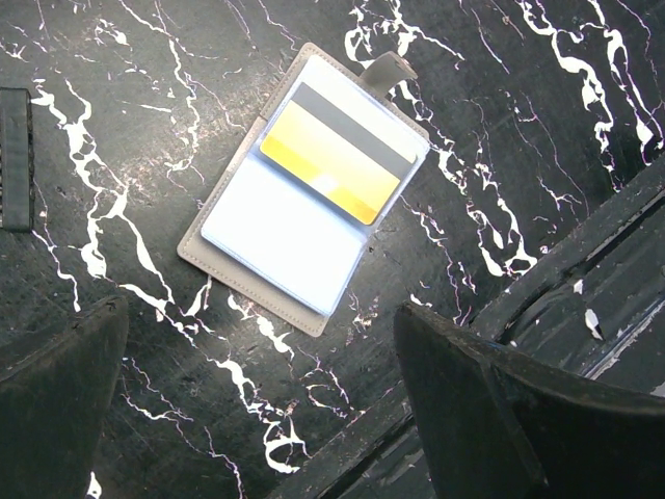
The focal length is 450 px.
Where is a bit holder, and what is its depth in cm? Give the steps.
Location: (10, 158)
Opposite edges: (3, 87), (7, 230)
Apparent size = sqrt((7 - 3)^2 + (230 - 87)^2) = 143 px
Physical size ≈ 7.7 cm
Depth = focal length * physical size / apparent size = 450 * 7.7 / 143 = 24.2 cm
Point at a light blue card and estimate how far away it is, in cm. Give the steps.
Location: (291, 244)
Opposite edges: (223, 192), (350, 275)
Apparent size = sqrt((350 - 223)^2 + (275 - 192)^2) = 152 px
Physical size ≈ 9.2 cm
Depth = focal length * physical size / apparent size = 450 * 9.2 / 152 = 27.2 cm
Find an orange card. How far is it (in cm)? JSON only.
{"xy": [333, 156], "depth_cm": 27.7}
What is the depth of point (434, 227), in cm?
31.4
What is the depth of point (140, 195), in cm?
26.6
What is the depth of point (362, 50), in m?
0.299
